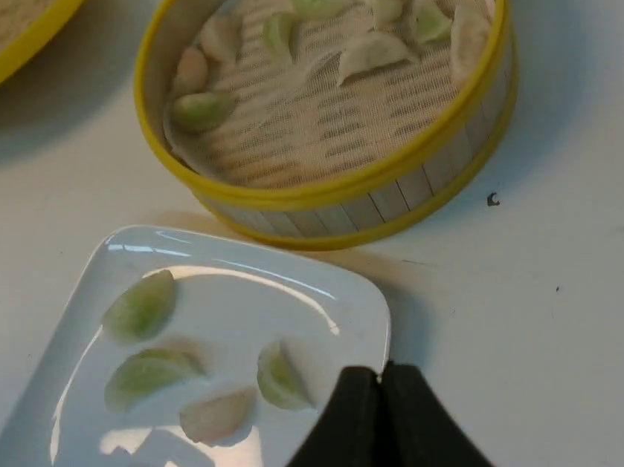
### Find any basket and give the pixel.
(387, 200)

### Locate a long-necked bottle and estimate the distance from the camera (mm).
Not in the image.

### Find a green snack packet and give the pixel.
Green snack packet not visible.

